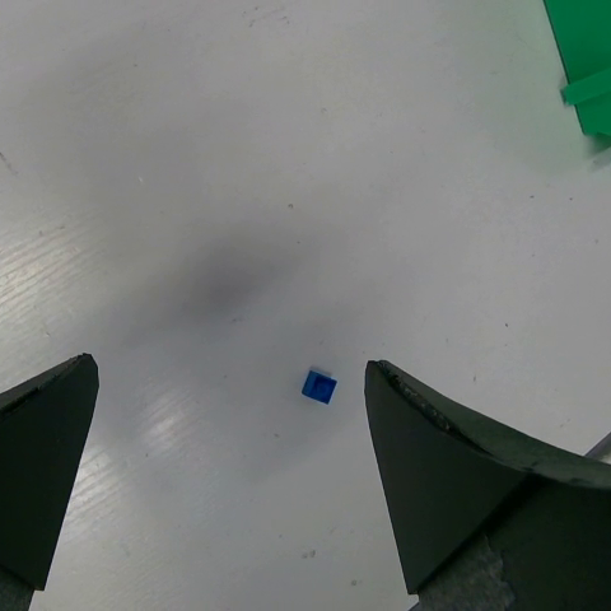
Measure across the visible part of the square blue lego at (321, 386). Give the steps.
True span ≈ 2.0 cm
Edges: (304, 381), (334, 391)
Span in the image = √((334 - 304)² + (391 - 381)²) = 32 px
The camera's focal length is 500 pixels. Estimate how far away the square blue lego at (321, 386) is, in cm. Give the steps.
Distance from the camera = focal length · true span / span in the image = 500 · 2.0 / 32 = 31.2 cm
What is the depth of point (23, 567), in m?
0.10
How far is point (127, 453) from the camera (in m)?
0.29
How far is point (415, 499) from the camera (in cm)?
10.7
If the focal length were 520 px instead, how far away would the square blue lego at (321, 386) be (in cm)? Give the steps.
Distance from the camera = focal length · true span / span in the image = 520 · 2.0 / 32 = 32.5 cm
